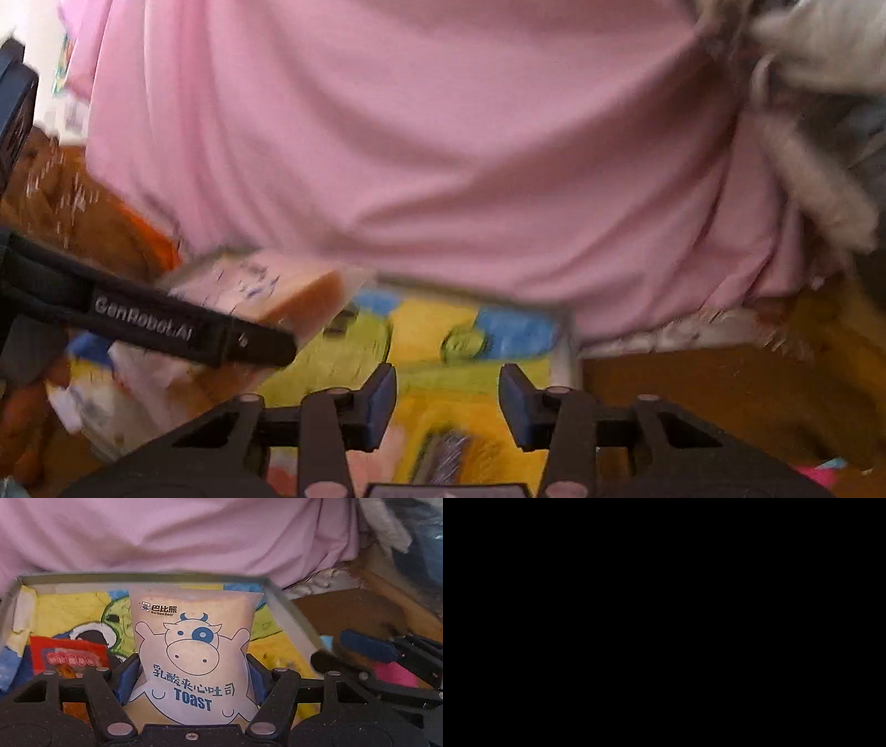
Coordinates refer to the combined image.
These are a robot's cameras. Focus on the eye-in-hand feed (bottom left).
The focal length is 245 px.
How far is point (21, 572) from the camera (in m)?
0.233
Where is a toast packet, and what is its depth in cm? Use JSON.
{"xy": [191, 652], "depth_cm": 13.3}
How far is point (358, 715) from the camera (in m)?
0.057
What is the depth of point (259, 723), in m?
0.062
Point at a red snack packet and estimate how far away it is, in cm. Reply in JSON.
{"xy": [68, 656], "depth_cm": 18.6}
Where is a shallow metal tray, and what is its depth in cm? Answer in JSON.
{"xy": [291, 610], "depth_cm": 31.5}
